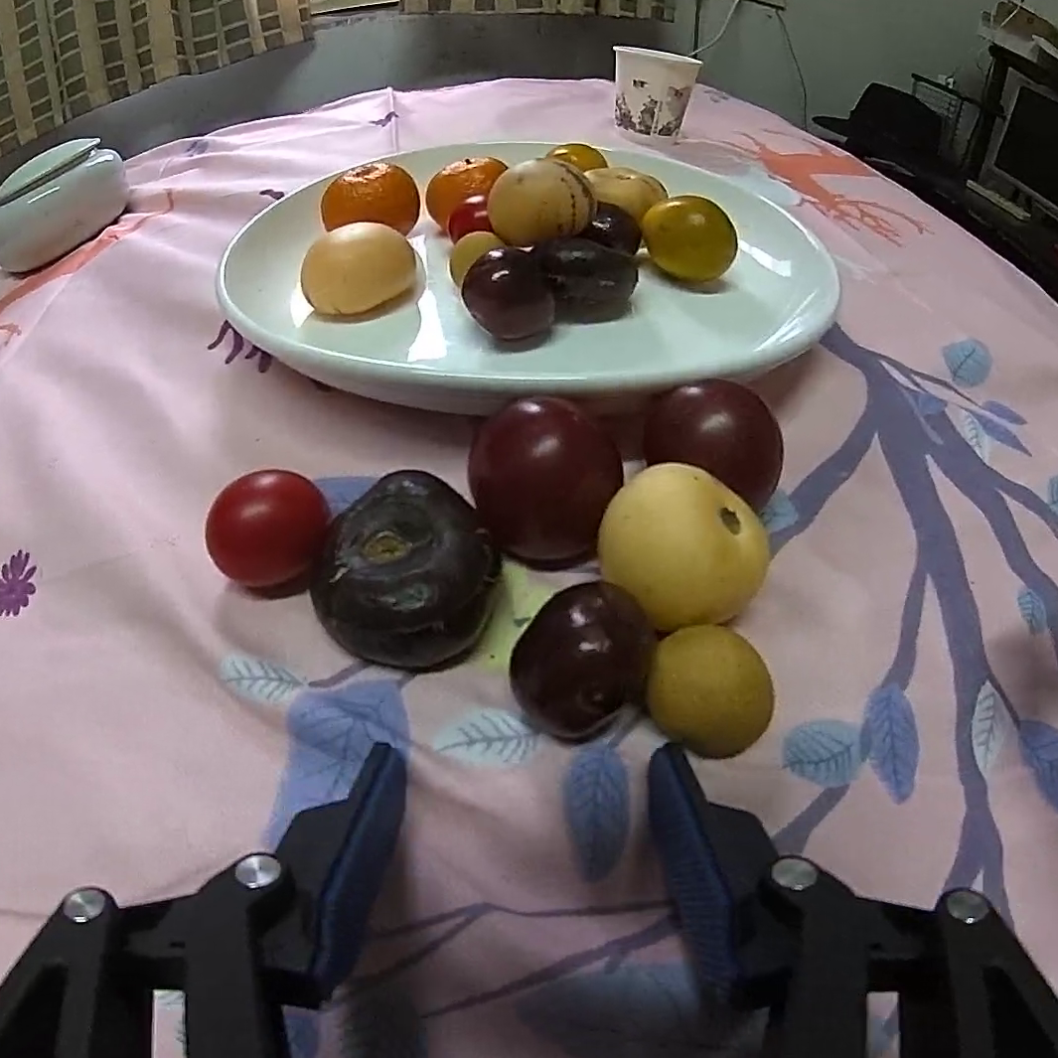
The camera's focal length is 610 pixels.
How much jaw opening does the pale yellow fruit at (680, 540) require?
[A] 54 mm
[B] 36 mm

B

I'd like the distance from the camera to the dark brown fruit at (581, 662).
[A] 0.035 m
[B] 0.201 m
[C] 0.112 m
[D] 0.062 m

C

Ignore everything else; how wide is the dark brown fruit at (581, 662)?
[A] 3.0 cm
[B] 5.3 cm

A

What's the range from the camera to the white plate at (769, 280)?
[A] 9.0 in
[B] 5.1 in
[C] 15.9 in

A

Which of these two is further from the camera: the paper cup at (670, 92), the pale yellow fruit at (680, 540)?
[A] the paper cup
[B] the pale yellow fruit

A

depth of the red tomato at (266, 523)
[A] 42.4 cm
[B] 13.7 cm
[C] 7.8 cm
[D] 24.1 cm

B

